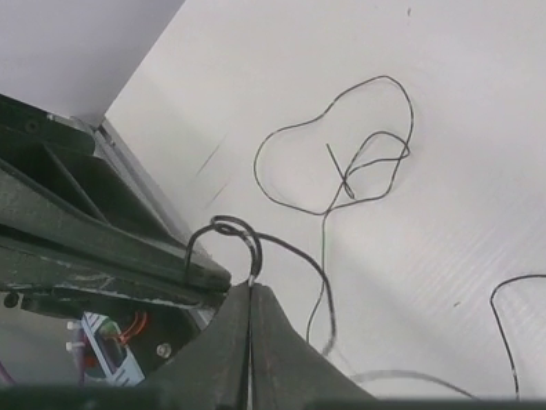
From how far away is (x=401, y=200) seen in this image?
1.345ft

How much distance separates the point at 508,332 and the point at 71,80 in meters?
0.58

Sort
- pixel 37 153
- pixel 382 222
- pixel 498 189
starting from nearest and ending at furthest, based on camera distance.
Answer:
pixel 37 153 < pixel 498 189 < pixel 382 222

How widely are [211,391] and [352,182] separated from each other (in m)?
0.38

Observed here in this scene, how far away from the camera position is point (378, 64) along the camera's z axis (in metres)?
0.47

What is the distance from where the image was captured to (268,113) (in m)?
0.52

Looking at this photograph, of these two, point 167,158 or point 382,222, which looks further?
point 167,158

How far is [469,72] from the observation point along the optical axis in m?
0.42

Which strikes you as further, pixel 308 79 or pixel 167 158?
pixel 167 158

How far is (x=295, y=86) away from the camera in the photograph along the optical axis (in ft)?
1.69

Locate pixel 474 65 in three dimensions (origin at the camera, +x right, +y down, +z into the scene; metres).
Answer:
(0.151, -0.104, 0.414)

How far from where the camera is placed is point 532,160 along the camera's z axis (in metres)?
0.36

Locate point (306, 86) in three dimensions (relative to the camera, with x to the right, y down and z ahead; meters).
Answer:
(0.031, -0.109, 0.507)

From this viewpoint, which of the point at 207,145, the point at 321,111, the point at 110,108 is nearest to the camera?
the point at 321,111

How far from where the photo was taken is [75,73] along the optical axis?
2.241 feet

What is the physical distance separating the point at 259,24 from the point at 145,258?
18.84 inches

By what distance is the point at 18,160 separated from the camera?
0.511 ft

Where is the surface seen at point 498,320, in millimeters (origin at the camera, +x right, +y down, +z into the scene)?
(143, 74, 341)

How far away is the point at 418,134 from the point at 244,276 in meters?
0.19

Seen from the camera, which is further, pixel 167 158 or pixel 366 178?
pixel 167 158

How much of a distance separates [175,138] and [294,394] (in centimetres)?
54.2

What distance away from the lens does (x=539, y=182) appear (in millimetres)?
357

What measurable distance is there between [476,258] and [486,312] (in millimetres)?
37
